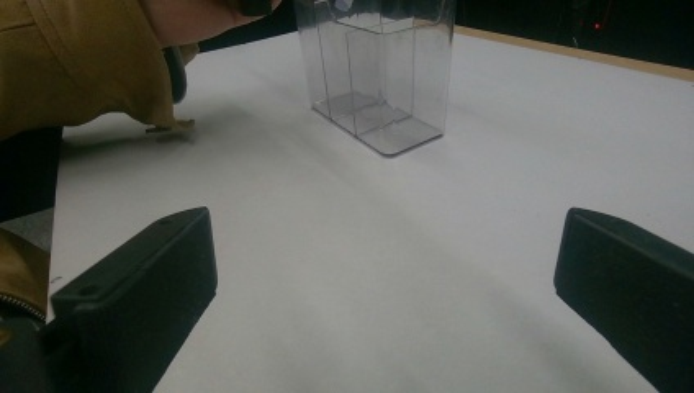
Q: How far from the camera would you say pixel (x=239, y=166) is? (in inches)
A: 10.6 in
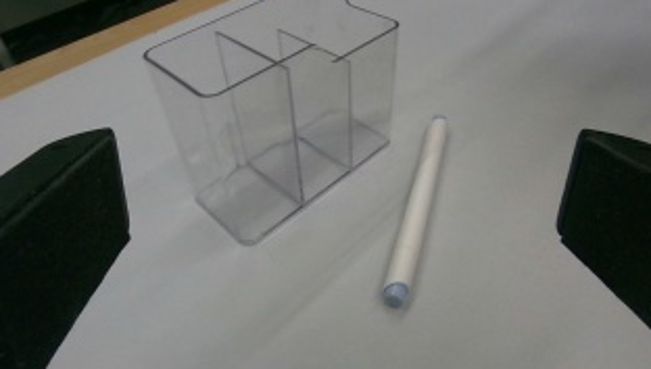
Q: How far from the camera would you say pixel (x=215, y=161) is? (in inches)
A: 8.7 in
